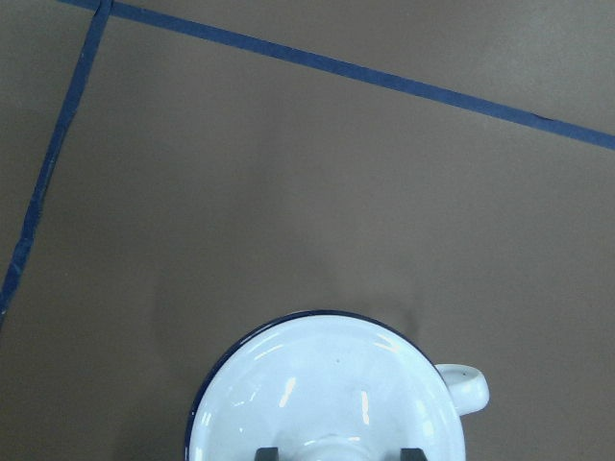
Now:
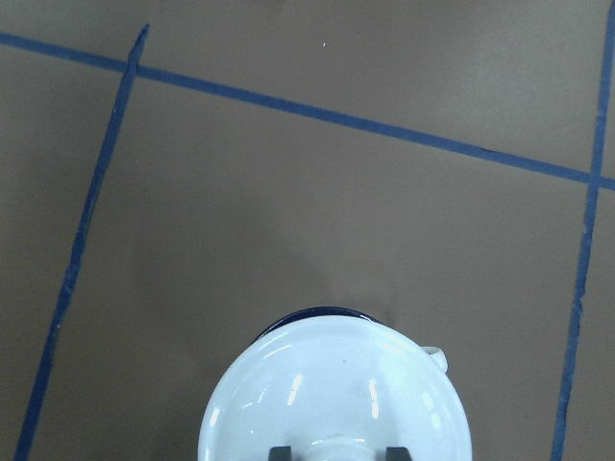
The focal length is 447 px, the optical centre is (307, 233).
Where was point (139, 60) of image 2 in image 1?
out of view
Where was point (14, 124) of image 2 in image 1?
out of view
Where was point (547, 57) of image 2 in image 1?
out of view
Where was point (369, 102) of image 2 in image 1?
[396, 54]
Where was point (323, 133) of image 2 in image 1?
[337, 91]
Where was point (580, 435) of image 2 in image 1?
out of view
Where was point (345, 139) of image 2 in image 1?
[364, 99]
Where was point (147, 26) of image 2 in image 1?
out of view
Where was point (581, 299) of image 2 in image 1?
out of view
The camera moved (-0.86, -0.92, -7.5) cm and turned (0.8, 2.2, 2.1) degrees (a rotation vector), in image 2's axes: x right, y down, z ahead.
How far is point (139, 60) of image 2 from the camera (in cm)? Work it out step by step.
Match in image 1: out of view, so can't triangulate
Depth by eye ≈ 39.5 cm
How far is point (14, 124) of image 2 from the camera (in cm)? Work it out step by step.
Match in image 1: out of view, so can't triangulate
Depth by eye ≈ 37.9 cm
